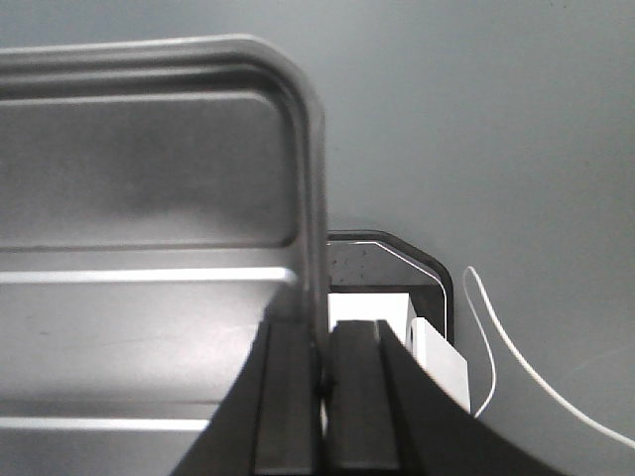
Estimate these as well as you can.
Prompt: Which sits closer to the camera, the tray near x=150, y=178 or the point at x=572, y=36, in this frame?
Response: The tray near x=150, y=178 is the nearer one.

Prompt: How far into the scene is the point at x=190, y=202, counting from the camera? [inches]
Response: I'd say 5.3 in.

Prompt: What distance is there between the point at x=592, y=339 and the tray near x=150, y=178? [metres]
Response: Approximately 1.275 m.

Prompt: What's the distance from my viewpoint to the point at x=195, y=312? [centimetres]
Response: It's 14.5 cm away.

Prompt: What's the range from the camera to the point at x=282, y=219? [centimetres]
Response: Around 13.7 cm.

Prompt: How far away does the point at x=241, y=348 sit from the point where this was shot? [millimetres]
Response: Estimated at 152 mm.

